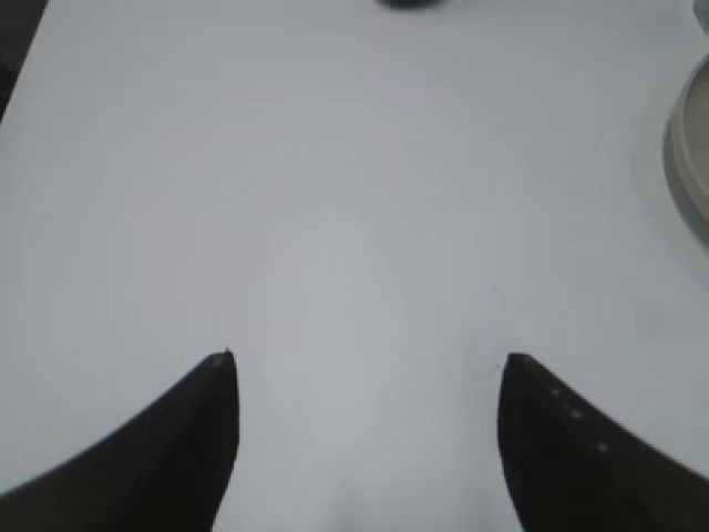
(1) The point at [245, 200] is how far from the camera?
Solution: 0.387 metres
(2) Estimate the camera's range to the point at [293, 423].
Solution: 0.314 metres
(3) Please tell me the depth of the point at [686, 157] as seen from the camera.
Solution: 0.359 metres
